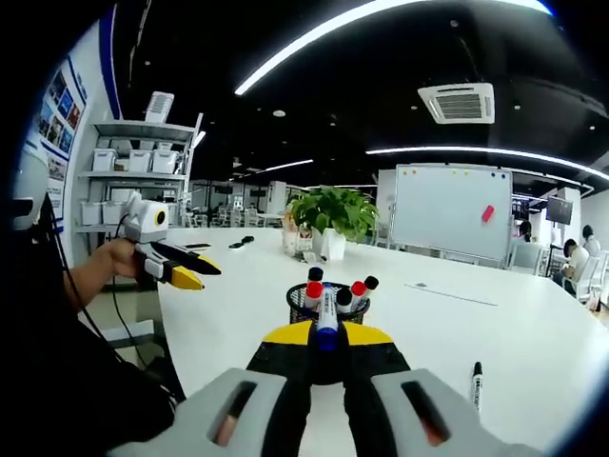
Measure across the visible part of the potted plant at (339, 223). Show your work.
Actual size ≈ 27.2 cm
Edge pixels: (310, 192), (356, 241)
Size in the image = √((356 − 310)² + (241 − 192)²) = 67 px
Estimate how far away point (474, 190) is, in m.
1.013
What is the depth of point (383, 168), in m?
5.189
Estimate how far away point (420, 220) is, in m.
1.306
